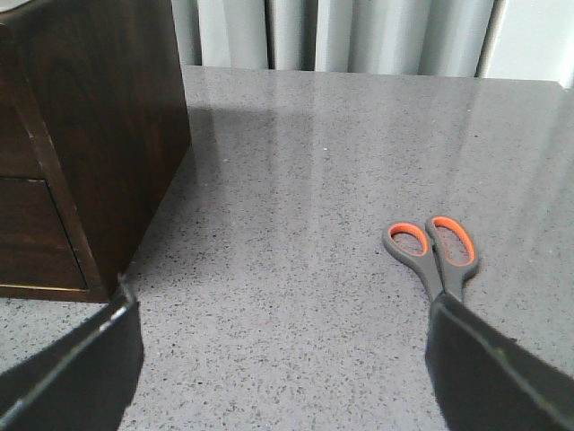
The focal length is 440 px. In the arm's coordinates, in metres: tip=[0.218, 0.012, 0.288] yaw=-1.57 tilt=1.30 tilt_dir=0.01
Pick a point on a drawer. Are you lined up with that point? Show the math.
Drawer: at (37, 256)
Going straight down, the gripper lands: below the image
Error right in the image: about -0.182 m
Error up in the image: about 0.158 m
Image right, in the arm's axes = (cos(yaw), sin(yaw)) = (cos(-1.57), sin(-1.57)) = (0.001, -1.000)
Image up, in the arm's axes = (-sin(yaw), cos(yaw)) = (1.000, 0.001)
Move = error right * image right + error up * image up = -0.182 * (0.001, -1.000) + 0.158 * (1.000, 0.001) = (0.158, 0.182) m
Goal = tip + move = (0.218, 0.012) + (0.158, 0.182) = (0.376, 0.194) m
Distance to move = sqrt(0.158^2 + 0.182^2) = 0.241 m
Lined up (within 0.02 m)? 0.241 >= 0.02, so no
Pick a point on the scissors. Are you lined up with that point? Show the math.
Scissors: at (441, 274)
Going straight down, the gripper lands: below the image
Error right in the image: about 0.116 m
Error up in the image: about 0.178 m
Image right, in the arm's axes = (cos(yaw), sin(yaw)) = (cos(-1.57), sin(-1.57)) = (0.001, -1.000)
Image up, in the arm's axes = (-sin(yaw), cos(yaw)) = (1.000, 0.001)
Move = error right * image right + error up * image up = 0.116 * (0.001, -1.000) + 0.178 * (1.000, 0.001) = (0.178, -0.116) m
Goal = tip + move = (0.218, 0.012) + (0.178, -0.116) = (0.396, -0.104) m
Distance to move = sqrt(0.178^2 + (-0.116)^2) = 0.212 m
Lined up (within 0.02 m)? 0.212 >= 0.02, so no
